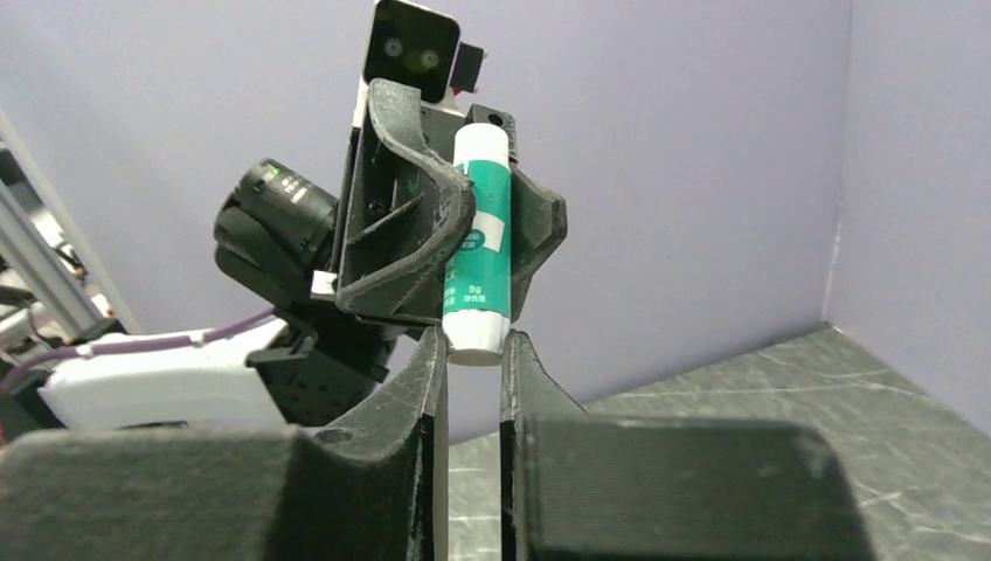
forward distance from the jaw tips along the gripper's pointing direction to the glue stick: 0.8 cm
depth at the white cap at (476,327): 13.4 cm
